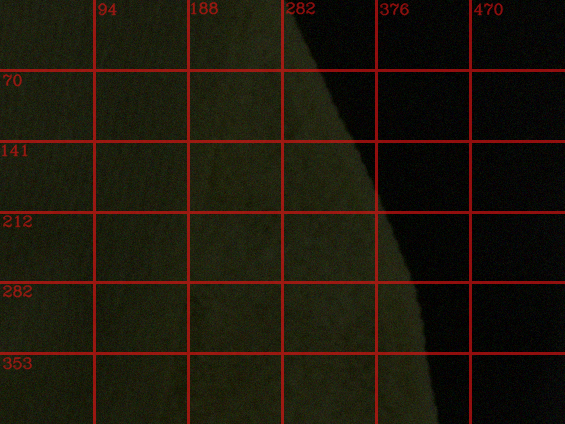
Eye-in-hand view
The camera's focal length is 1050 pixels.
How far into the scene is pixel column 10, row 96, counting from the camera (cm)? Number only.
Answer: 18.1
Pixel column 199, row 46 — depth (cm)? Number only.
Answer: 18.4
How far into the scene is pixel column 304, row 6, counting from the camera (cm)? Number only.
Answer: 19.7
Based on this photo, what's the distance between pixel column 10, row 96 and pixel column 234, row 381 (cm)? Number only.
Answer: 6.6
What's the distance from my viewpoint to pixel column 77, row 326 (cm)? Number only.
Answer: 18.2
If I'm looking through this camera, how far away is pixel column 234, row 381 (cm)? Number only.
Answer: 19.3
